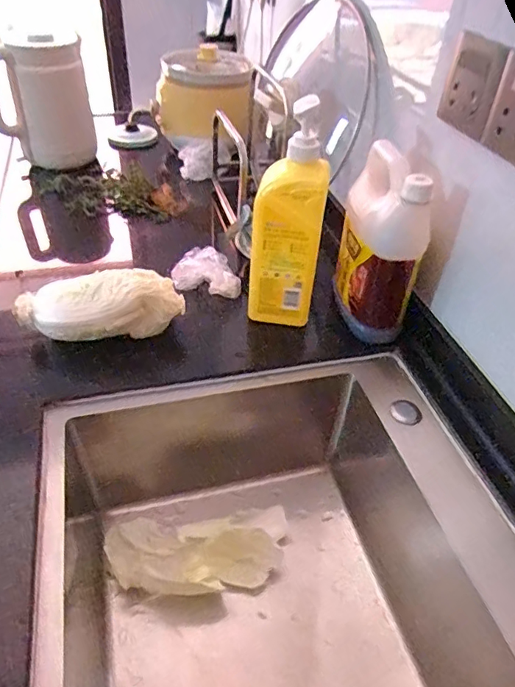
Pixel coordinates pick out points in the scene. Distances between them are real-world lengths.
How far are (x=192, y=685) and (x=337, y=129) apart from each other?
0.930 m

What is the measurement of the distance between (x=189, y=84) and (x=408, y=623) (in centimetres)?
110.3

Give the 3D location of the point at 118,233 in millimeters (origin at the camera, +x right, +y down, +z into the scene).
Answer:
(-357, -281, 1293)

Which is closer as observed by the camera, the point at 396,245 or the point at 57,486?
the point at 57,486

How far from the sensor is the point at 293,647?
0.587 meters

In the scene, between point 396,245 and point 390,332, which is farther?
point 390,332

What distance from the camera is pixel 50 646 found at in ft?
1.316

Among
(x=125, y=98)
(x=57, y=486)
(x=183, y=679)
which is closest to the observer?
(x=57, y=486)

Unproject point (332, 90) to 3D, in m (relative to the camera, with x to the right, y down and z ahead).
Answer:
(0.136, -0.462, 0.922)

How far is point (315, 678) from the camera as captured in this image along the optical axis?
0.562m

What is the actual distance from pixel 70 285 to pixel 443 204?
0.460m

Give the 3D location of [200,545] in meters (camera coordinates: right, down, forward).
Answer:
(-0.072, 0.254, 0.635)

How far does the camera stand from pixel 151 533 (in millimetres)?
654

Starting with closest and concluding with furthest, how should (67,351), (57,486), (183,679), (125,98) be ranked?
1. (57,486)
2. (183,679)
3. (67,351)
4. (125,98)

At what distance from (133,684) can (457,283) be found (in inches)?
23.36

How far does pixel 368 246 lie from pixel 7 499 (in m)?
0.477

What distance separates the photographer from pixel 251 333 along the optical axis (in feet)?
2.402

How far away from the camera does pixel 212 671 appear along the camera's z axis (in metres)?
0.574

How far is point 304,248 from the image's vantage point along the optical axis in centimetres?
61.5

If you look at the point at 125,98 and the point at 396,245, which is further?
the point at 125,98

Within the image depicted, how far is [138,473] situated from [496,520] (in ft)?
1.550

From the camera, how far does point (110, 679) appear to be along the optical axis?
21.32 inches

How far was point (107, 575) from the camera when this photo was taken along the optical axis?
623 mm
